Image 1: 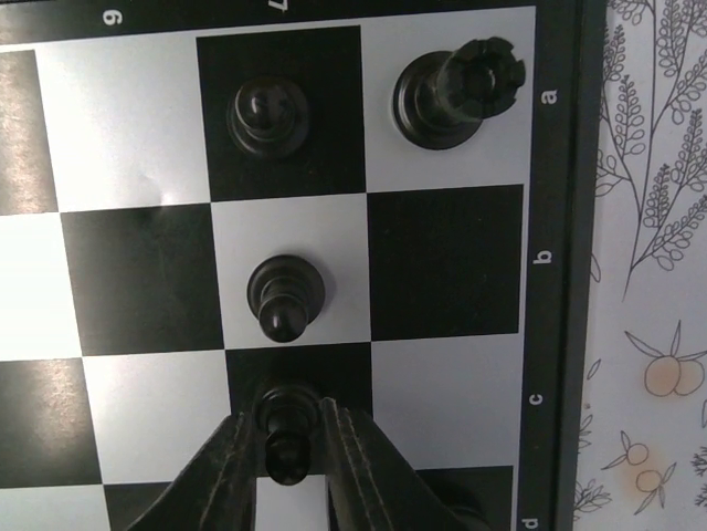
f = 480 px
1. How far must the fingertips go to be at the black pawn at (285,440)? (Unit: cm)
0.8
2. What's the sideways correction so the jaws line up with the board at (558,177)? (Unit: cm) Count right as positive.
5.1
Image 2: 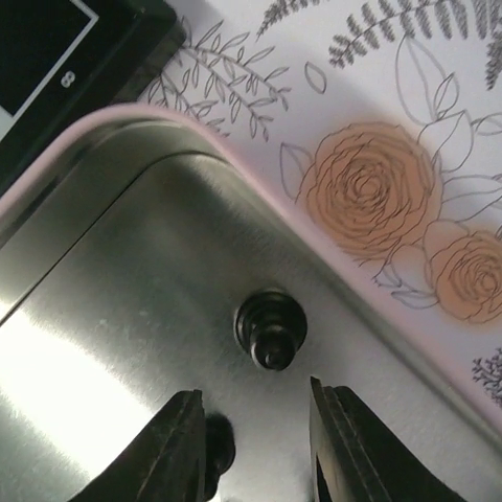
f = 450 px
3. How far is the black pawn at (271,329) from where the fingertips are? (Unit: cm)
1.9
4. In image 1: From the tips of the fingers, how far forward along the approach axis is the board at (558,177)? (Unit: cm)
2.3
